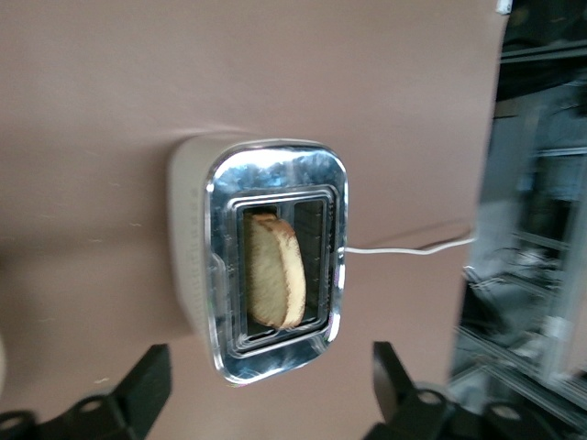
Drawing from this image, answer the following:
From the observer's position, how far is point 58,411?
451 mm

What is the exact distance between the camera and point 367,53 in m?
0.548

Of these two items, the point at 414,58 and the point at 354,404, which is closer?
the point at 414,58

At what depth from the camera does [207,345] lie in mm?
351

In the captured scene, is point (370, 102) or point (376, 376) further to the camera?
point (370, 102)

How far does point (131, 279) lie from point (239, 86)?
0.941 ft

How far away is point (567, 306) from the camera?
125.2cm

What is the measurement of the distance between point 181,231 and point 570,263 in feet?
4.493

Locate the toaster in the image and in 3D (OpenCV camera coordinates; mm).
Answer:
(193, 266), at (-103, 45, 356)

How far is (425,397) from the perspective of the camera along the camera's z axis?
4.17 inches

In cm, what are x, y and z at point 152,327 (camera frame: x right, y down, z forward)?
(-19.7, 14.7, 48.7)

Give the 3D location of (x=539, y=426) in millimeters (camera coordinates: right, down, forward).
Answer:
(64, 53, 92)

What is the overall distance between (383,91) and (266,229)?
1.270ft

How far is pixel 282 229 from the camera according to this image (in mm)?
314

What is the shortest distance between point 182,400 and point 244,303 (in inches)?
11.96

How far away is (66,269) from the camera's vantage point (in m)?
0.415

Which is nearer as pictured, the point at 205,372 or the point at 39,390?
the point at 39,390

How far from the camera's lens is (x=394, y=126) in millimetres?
612
